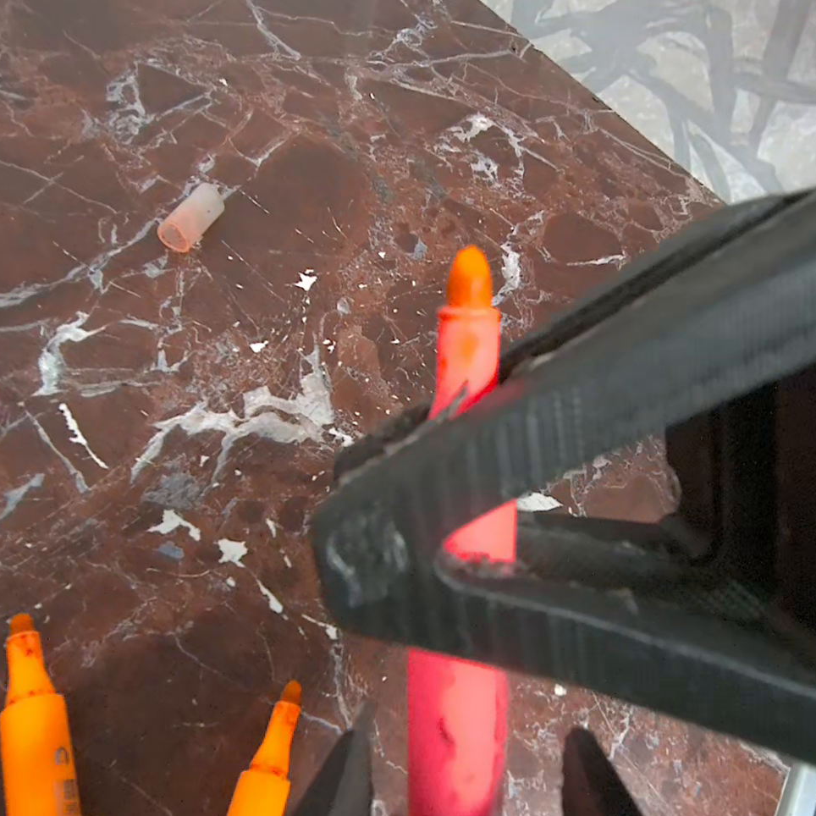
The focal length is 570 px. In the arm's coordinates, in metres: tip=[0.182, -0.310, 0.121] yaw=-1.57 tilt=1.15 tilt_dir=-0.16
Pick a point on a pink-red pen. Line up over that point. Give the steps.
Pink-red pen: at (463, 776)
Going straight down, the gripper lands at: (462, 767)
Gap right in the image: about -0.005 m
Gap up in the image: about -0.004 m
Image right, in the arm's axes = (cos(yaw), sin(yaw)) = (cos(-1.57), sin(-1.57)) = (0.001, -1.000)
Image up, in the arm's axes = (-sin(yaw), cos(yaw)) = (1.000, 0.001)
Move = gap right * image right + gap up * image up = -0.005 * (0.001, -1.000) + (-0.004) * (1.000, 0.001) = (-0.004, 0.005) m
Goal = tip + move = (0.182, -0.310) + (-0.004, 0.005) = (0.178, -0.305) m
Distance to move = sqrt((-0.004)^2 + 0.005^2) = 0.006 m
Already lined up (within 0.02 m)? 0.006 < 0.02, so yes
